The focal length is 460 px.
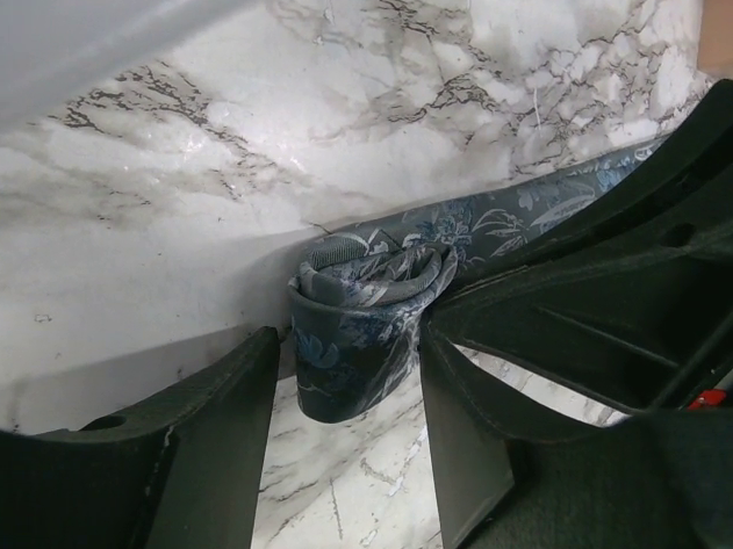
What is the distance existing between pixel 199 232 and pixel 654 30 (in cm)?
33.9

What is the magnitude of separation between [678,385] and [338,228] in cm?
12.5

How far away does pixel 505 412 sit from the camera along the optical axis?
7.9 centimetres

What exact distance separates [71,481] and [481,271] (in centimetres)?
13.6

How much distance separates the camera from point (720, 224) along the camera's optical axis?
4.65 inches

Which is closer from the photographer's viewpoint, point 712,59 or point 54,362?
point 54,362

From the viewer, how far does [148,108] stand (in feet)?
0.409

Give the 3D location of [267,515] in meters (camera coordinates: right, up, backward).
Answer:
(-0.037, -0.089, -0.166)

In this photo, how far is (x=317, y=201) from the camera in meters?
0.162

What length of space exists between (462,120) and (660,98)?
0.222m

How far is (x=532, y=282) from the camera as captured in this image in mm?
146

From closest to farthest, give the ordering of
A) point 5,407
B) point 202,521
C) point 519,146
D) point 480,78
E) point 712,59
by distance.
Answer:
1. point 202,521
2. point 5,407
3. point 480,78
4. point 519,146
5. point 712,59

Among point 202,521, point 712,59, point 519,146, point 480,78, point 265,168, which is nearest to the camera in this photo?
point 202,521

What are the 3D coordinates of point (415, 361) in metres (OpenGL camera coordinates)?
(0.017, -0.031, -0.160)

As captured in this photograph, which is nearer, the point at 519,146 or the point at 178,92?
the point at 178,92

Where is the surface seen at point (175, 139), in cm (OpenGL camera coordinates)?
(-5.4, 3.9, -13.0)

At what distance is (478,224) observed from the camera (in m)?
0.199

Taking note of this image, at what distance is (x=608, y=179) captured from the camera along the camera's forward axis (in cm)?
27.2

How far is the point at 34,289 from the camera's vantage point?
0.374 ft

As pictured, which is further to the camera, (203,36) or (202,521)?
(203,36)

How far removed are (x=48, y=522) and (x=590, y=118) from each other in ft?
1.002

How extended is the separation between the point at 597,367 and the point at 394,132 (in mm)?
114

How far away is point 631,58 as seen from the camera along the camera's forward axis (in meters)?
0.294
